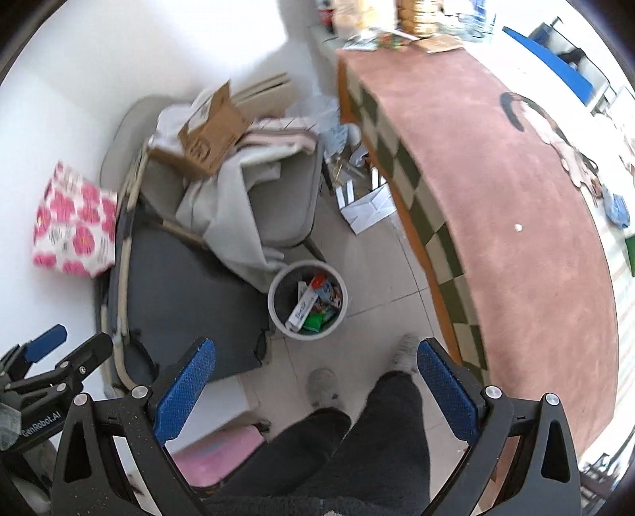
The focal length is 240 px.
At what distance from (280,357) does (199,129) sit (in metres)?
0.889

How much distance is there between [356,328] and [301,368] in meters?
0.283

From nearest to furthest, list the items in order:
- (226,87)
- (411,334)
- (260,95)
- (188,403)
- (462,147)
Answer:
(188,403)
(462,147)
(226,87)
(260,95)
(411,334)

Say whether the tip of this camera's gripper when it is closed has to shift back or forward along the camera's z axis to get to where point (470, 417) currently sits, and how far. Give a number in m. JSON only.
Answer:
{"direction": "back", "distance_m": 0.071}

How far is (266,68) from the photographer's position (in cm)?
55.9

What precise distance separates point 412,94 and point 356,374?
3.061 feet

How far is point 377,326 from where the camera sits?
0.934 meters

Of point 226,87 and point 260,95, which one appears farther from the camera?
point 260,95

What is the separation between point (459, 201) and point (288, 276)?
2.044 ft

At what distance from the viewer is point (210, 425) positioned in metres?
0.633

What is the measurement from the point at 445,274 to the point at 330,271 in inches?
16.91

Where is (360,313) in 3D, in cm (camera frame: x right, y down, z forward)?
(18.7, 17.9, 96.0)

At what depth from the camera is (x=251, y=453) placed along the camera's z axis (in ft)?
2.353

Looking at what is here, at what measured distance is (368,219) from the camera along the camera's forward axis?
1.010m

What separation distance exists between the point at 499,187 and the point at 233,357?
0.835 meters

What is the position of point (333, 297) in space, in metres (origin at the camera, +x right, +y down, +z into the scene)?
(0.067, 0.096, 0.838)

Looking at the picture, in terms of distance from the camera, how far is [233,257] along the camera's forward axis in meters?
0.667

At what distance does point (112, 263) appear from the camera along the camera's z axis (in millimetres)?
381

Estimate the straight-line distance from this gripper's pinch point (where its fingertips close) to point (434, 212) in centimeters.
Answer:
27.1

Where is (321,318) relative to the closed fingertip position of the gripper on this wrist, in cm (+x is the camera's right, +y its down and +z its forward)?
(2.2, 12.5, 66.4)

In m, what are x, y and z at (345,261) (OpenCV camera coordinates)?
(0.130, -0.031, 1.016)

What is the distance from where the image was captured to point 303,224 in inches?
24.30

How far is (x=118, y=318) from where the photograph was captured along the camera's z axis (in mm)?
352

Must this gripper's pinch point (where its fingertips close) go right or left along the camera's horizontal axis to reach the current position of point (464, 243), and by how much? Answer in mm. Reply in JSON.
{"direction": "right", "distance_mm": 173}

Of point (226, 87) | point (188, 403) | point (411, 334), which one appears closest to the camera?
point (188, 403)

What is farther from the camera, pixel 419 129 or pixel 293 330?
pixel 293 330
